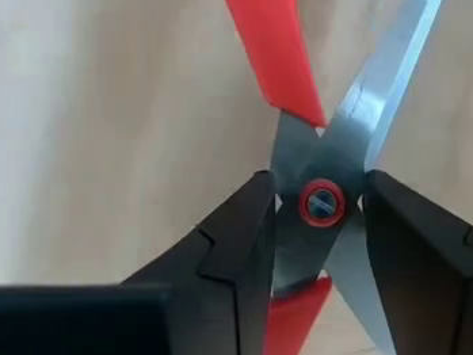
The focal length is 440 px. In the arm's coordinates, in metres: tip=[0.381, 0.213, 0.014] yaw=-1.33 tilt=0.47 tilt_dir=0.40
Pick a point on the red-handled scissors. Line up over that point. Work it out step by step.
Red-handled scissors: pixel (320, 164)
Spot straight below the gripper: (328, 196)
Gap right in the picture ≈ -0.001 m
Gap up in the picture ≈ 0.008 m
Picture right, in the arm's axes = (cos(yaw), sin(yaw)) = (cos(-1.33), sin(-1.33)) = (0.238, -0.971)
Picture up, in the arm's axes = (-sin(yaw), cos(yaw)) = (0.971, 0.238)
Move = gap right · picture right + gap up · picture up = -0.001 · (0.238, -0.971) + 0.008 · (0.971, 0.238) = (0.008, 0.003) m
New position = tip + move = (0.381, 0.213) + (0.008, 0.003) = (0.389, 0.216) m
Length of the move = √(0.008² + 0.003²) = 0.009 m
Already lined up (within 0.02 m)? 0.009 < 0.02, so yes
